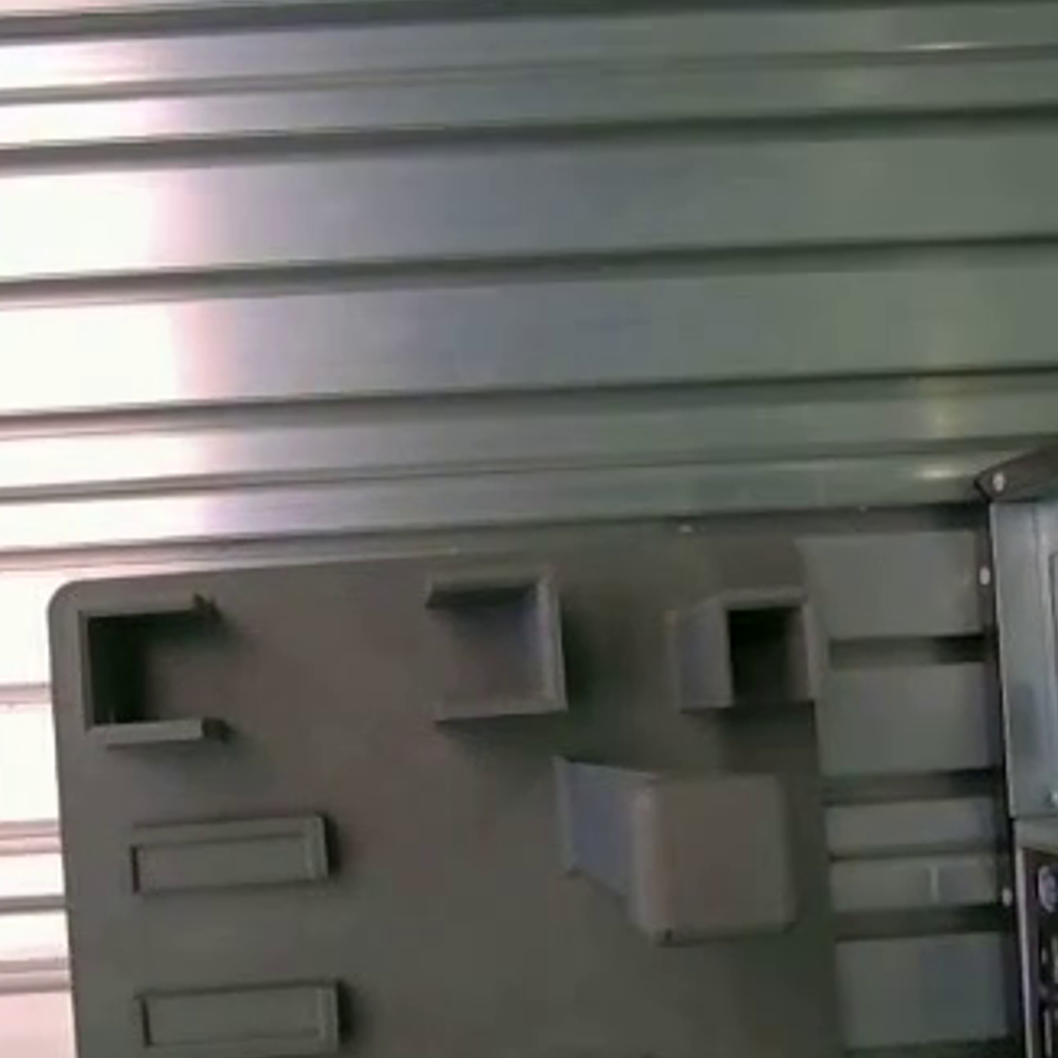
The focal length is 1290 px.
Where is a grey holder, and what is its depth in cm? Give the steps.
Pixel: (692, 848)
Endpoints: (675, 777), (675, 942)
Span in the image = 942 - 777 = 165 px
Actual span ~ 2.9 cm
Distance from the camera = focal length * actual span / span in the image = 1290 * 2.9 / 165 = 22.7 cm
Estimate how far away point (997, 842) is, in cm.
37.6
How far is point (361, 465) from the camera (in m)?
0.375
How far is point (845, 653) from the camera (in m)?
0.379
